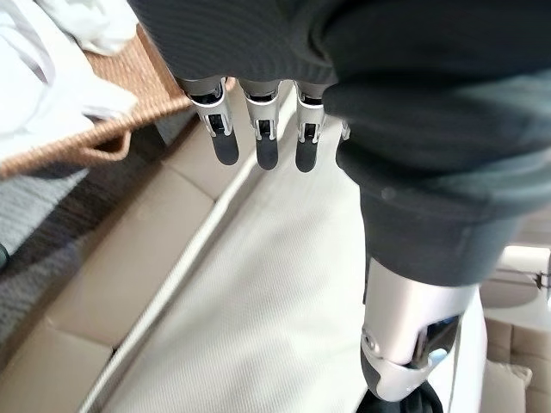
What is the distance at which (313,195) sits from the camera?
314mm

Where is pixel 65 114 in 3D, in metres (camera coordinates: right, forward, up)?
(-0.201, 0.248, 0.100)

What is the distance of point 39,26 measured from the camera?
0.21 m

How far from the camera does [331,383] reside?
0.795 feet

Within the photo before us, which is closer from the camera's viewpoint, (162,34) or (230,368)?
(162,34)

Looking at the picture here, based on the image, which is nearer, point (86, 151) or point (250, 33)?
point (250, 33)

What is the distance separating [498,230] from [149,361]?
29.4cm

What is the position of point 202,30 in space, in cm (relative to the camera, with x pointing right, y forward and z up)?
(-1.8, 6.2, 4.5)

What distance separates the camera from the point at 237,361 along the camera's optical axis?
0.772 ft

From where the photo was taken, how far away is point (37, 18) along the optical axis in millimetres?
212

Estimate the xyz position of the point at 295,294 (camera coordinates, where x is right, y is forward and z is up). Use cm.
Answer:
(1.5, 26.1, -7.2)

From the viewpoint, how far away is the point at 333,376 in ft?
0.80

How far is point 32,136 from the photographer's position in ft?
0.74

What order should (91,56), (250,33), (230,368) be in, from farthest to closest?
(91,56), (230,368), (250,33)

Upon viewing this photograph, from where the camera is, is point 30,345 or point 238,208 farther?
point 238,208

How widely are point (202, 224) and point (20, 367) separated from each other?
205 mm

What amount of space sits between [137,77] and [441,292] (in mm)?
433

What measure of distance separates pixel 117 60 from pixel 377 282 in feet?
1.39

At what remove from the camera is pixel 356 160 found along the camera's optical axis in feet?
0.22

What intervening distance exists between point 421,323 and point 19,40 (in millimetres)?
328

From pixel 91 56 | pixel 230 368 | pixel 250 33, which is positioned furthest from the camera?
pixel 91 56

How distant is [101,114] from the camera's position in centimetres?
27.7

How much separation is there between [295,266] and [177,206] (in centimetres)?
15.6
